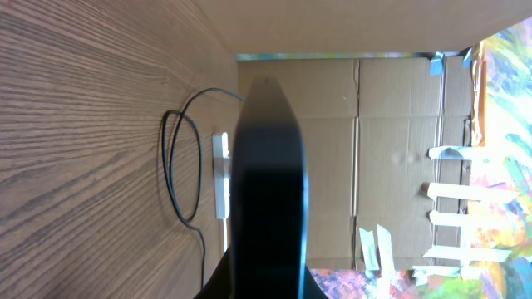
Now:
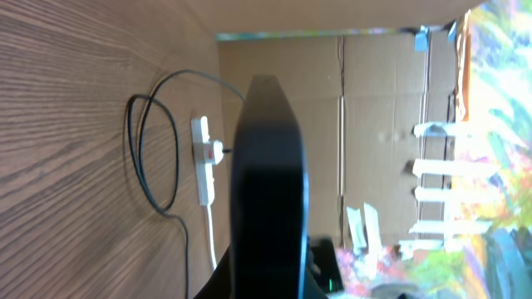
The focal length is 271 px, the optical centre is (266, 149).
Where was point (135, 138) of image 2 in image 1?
[167, 150]
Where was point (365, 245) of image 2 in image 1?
[377, 268]
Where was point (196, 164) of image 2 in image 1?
[215, 177]
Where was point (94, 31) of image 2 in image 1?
[141, 52]
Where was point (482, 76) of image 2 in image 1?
[498, 102]
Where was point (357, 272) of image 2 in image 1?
[369, 296]
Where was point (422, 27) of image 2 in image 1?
[438, 53]
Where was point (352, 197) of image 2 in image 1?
[365, 218]
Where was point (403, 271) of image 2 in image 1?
[417, 297]
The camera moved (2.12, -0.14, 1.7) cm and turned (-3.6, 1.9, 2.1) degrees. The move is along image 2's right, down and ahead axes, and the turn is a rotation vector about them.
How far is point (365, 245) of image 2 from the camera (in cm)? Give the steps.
In image 1: (377, 268)
Lens distortion: small
Corrected for the turn = (377, 268) rotated by (3.6, -1.9, -2.1) degrees = (368, 243)
Shift in x = 368 − 365 = 3 px, too small to triangulate
Estimated depth ≈ 109.6 cm
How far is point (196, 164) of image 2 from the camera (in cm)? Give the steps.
In image 1: (215, 177)
Lens distortion: small
Corrected for the turn = (215, 177) rotated by (3.6, -1.9, -2.1) degrees = (207, 162)
Shift in x = 207 − 196 = 11 px
Pixels from centre = 207 − 266 = -59 px
Depth = (focal length × move right − pixels from centre × move ahead) / shift = (271 × 2.12 − (-59) × 1.7) / 11 = (574.52 − (-100.3)) / 11 = 674.82 / 11 = 61.3 cm
